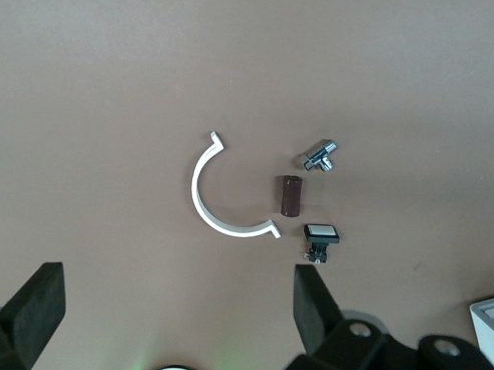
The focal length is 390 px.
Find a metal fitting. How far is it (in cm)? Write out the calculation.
Location: (315, 159)
Endpoints: (306, 169), (336, 148)
Size in the image = sqrt((336 - 306)^2 + (169 - 148)^2) = 37 px
True size ≈ 5.8 cm
Depth = focal length * true size / size in the image = 390 * 5.8 / 37 = 61.1 cm
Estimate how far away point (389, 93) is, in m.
0.594
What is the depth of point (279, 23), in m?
0.582
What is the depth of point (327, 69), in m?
0.592
